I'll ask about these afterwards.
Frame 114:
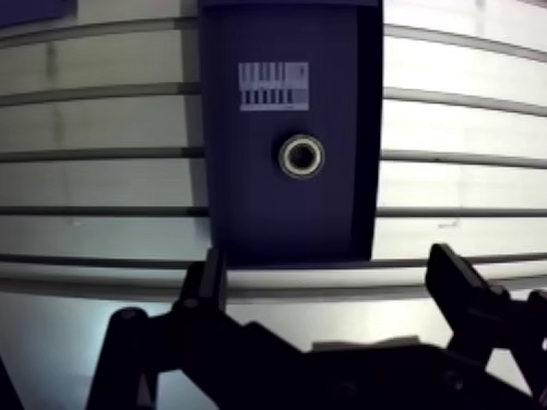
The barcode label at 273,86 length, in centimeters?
5.2 centimeters
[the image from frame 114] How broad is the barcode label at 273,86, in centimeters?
3.6 centimeters
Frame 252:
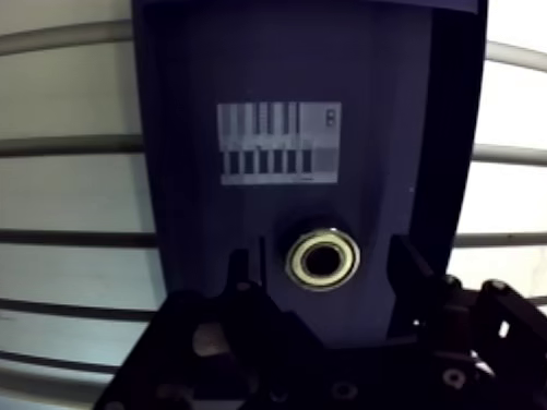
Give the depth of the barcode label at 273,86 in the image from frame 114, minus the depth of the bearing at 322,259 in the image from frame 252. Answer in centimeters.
10.6 centimeters
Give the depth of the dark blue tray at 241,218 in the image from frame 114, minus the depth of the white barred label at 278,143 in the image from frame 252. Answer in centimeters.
16.4 centimeters
